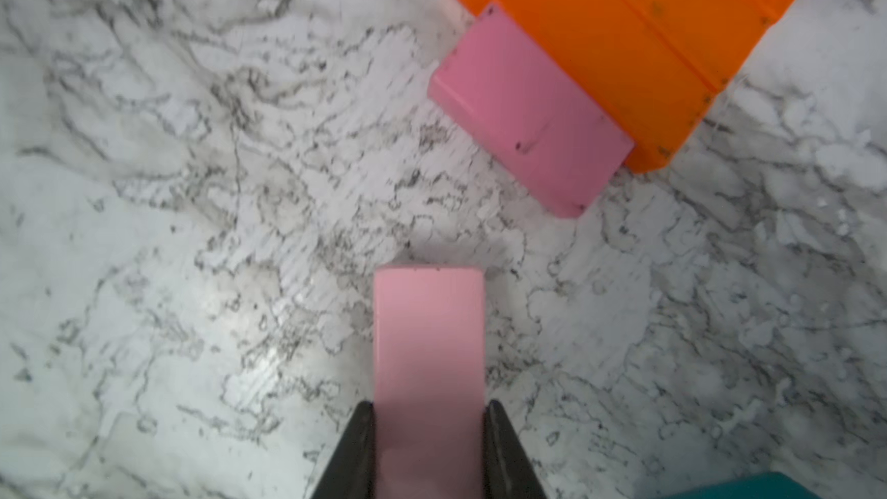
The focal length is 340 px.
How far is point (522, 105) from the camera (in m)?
0.103
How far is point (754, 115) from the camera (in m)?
0.126
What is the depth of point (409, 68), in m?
0.114
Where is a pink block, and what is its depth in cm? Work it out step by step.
Position in the image: (429, 301)
Opposite edges: (374, 390), (484, 390)
Size in the image = 484 − 374 = 110 px
Actual size ≈ 2.8 cm
Distance from the camera = focal length × actual size / size in the image = 340 × 2.8 / 110 = 8.7 cm
